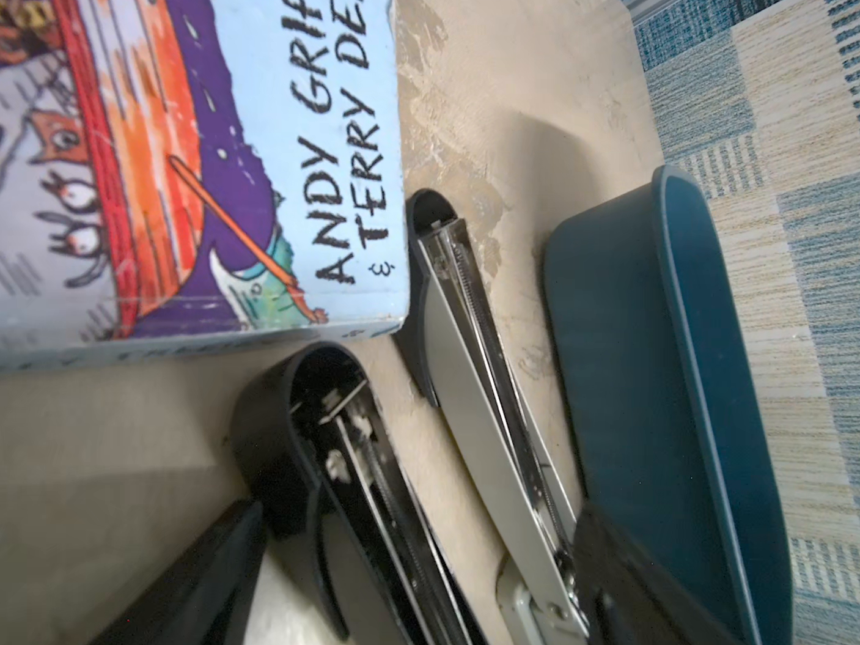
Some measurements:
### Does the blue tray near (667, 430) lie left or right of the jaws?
Right.

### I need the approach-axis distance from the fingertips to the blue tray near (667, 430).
Roughly 72 mm.

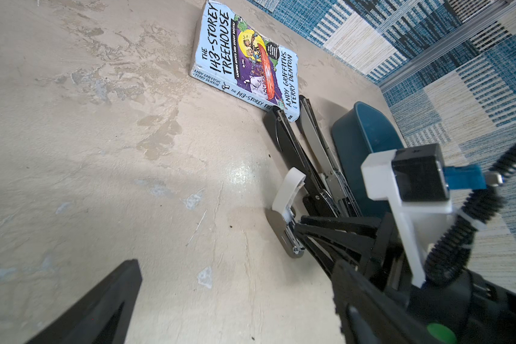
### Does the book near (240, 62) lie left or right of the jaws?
Right.

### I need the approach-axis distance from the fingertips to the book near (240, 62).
Roughly 289 mm.

